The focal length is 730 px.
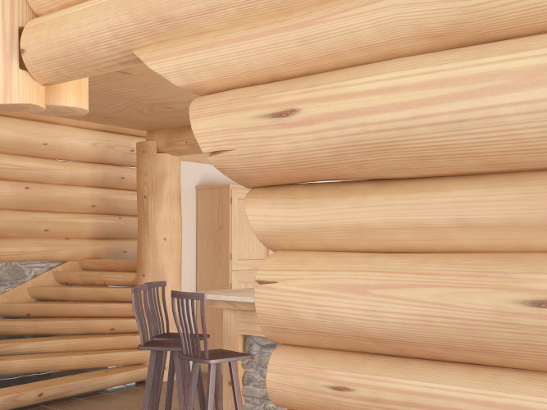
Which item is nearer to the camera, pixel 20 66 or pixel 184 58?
pixel 184 58

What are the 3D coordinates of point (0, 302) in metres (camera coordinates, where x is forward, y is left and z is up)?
(8.54, 3.29, -1.17)

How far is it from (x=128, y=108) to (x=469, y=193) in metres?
5.06

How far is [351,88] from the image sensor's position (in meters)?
3.18

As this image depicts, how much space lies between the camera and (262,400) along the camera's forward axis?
5.64 m

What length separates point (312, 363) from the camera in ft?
10.9

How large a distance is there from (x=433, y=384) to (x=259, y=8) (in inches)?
77.1

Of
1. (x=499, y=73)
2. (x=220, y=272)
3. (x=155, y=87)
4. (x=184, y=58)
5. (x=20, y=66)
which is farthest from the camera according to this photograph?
(x=220, y=272)

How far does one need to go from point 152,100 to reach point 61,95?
6.27 ft

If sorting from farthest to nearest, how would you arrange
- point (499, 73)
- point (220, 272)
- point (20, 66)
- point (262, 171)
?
point (220, 272)
point (20, 66)
point (262, 171)
point (499, 73)

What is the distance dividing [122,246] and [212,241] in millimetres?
1498

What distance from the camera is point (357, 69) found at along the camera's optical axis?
3264 mm

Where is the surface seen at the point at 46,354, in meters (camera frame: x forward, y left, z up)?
(7.85, 2.51, -1.65)

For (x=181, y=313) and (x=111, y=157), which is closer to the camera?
(x=181, y=313)

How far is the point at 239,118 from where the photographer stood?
3515 mm

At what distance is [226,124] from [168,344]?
8.82 feet

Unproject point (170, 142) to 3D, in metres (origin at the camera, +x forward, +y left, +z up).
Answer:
(8.62, 1.22, 0.74)

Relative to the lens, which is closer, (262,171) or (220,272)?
(262,171)

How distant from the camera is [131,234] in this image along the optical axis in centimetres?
1014

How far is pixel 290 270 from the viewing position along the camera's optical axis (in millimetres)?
3365

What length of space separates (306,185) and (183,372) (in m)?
2.84

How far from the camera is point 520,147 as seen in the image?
277cm

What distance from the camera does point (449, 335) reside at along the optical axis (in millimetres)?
2872
